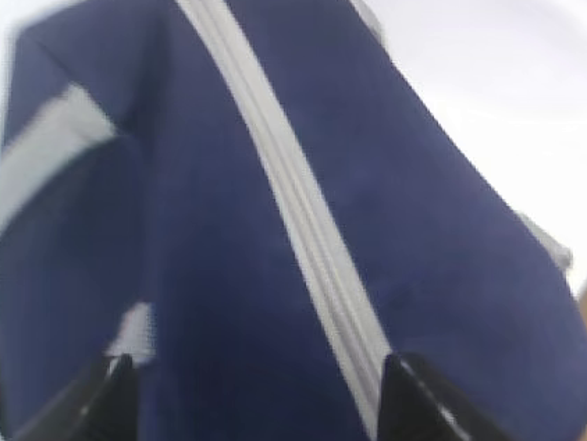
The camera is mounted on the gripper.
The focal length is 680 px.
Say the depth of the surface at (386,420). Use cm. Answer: 11.4 cm
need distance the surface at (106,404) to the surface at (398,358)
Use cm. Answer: 4.7 cm
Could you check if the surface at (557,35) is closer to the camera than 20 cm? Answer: nope
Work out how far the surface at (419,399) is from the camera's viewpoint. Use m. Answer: 0.100 m
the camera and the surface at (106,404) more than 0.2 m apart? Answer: nope
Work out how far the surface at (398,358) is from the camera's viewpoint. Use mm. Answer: 114 mm
